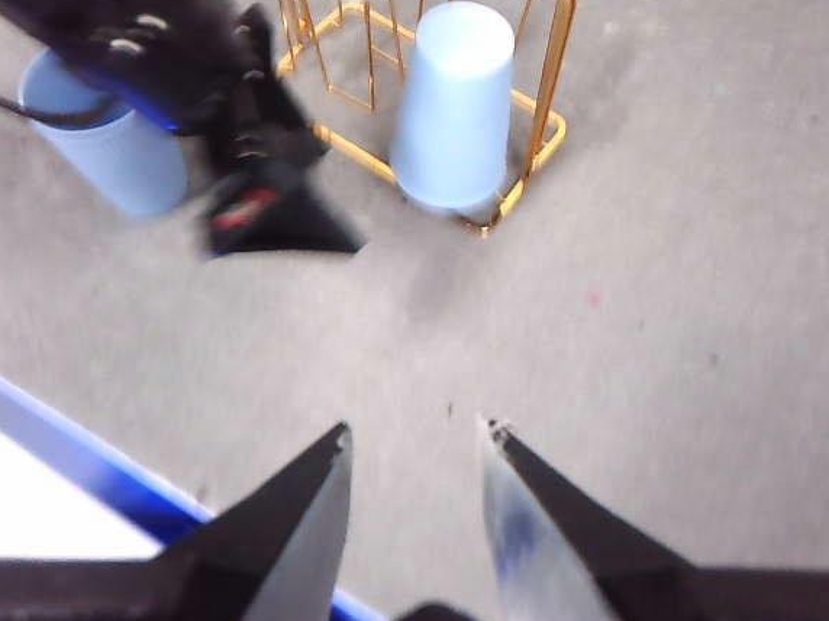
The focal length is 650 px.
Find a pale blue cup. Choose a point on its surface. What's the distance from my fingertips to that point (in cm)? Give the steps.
Where the fingertips would meet: at (431, 468), depth ≈ 12.3 cm
Pale blue cup: at (448, 155), depth ≈ 41.1 cm
Forward = object depth − fingertip depth = 41.1 − 12.3 = 28.8 cm
Right of the fingertips ≈ 1.3 cm
Down from the fingertips ≈ -12.8 cm
Distance = √(forward² + right² + down²) = √(28.8² + 1.3² + (-12.8)²) = 31.5 cm
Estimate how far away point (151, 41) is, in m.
0.27
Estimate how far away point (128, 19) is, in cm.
26.6
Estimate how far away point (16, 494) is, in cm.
40.2
